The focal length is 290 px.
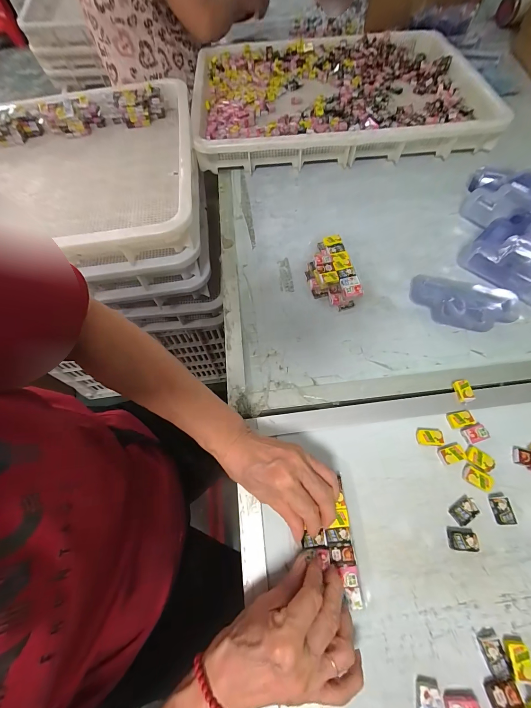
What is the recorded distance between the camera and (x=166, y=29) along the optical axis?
735 mm

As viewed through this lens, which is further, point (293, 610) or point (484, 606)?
point (484, 606)

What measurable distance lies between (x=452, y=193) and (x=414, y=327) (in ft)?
1.11

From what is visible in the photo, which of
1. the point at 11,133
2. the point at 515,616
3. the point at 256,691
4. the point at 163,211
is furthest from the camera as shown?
the point at 11,133

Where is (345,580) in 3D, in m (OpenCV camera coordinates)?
(0.078, 0.221, 0.279)

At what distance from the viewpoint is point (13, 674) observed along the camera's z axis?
15.7cm

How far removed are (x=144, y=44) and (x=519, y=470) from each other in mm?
1163

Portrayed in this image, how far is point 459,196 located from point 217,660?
0.76 m

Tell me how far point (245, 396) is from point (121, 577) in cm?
21.4

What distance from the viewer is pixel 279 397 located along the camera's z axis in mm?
376

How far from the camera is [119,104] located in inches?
24.28

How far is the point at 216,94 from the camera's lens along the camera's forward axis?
694mm

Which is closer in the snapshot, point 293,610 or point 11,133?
point 293,610

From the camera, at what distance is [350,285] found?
0.41 meters

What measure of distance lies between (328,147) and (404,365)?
477mm

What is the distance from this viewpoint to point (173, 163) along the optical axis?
0.57 meters

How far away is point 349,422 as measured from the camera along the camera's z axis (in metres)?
0.35

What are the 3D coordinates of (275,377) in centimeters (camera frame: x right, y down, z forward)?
(1.4, 3.2, 39.1)

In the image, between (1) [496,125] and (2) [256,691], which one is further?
(1) [496,125]

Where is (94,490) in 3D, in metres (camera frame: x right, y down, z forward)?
(-0.141, 0.113, 0.238)

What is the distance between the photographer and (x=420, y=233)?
1.688 feet

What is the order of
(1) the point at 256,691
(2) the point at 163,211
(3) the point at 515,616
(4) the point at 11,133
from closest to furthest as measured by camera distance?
(1) the point at 256,691
(3) the point at 515,616
(2) the point at 163,211
(4) the point at 11,133

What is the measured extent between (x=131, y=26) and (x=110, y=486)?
40.54 inches
